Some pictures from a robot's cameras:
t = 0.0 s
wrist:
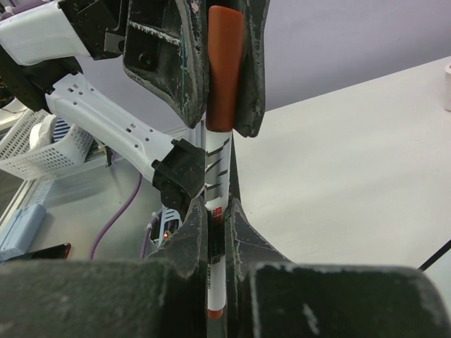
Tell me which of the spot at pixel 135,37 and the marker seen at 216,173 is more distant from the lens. spot at pixel 135,37
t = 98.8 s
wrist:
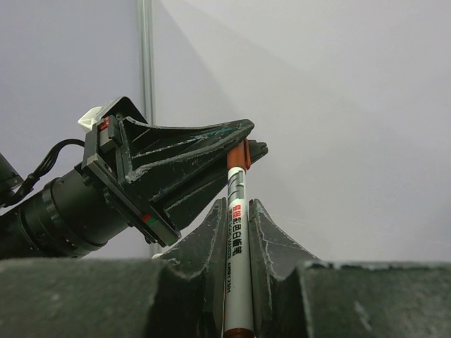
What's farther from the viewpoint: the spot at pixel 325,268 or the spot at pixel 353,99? spot at pixel 353,99
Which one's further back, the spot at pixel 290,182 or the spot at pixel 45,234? spot at pixel 290,182
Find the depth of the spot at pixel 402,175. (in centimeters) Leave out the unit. 64.7
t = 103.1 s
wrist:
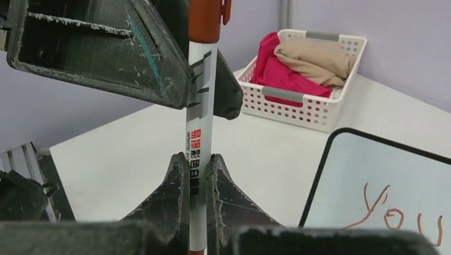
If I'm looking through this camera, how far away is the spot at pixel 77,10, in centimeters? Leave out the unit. 14.3
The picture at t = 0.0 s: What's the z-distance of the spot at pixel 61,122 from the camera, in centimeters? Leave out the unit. 76.9
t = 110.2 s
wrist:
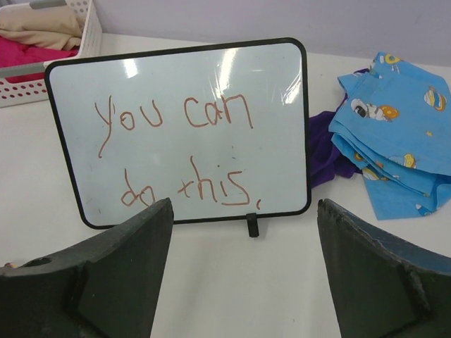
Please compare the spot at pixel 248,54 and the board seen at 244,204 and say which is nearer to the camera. spot at pixel 248,54
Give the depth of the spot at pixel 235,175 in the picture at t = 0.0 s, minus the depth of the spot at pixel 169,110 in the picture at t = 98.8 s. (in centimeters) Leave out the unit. -35.7
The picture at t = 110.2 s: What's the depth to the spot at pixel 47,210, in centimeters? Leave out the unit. 46.5
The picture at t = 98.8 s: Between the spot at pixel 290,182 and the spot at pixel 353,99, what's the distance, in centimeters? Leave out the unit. 25.2
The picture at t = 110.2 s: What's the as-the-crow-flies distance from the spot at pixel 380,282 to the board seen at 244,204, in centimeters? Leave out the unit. 30.7
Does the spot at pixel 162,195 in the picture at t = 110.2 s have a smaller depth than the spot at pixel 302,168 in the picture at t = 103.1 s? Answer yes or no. yes
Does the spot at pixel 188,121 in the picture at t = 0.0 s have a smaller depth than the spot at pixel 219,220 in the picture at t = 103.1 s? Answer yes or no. no
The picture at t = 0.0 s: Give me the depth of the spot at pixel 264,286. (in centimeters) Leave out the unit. 3.2
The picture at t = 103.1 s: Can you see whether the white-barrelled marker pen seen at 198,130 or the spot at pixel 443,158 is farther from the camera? spot at pixel 443,158
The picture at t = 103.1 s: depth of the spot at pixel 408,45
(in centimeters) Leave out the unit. 72.1
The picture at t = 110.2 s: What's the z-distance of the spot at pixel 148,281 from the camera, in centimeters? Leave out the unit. 11.5
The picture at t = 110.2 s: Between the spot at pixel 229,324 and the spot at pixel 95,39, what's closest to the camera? spot at pixel 229,324
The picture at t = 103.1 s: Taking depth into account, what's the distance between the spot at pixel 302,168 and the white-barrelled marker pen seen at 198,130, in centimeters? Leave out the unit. 50.1
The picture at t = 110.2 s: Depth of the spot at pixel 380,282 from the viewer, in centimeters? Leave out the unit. 7.7
